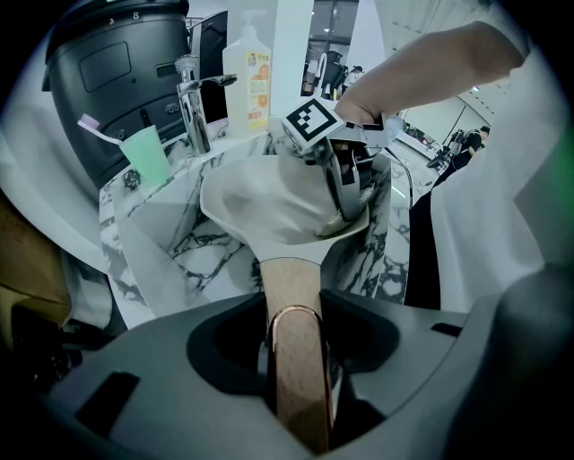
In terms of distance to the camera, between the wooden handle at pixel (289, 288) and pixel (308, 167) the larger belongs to pixel (308, 167).
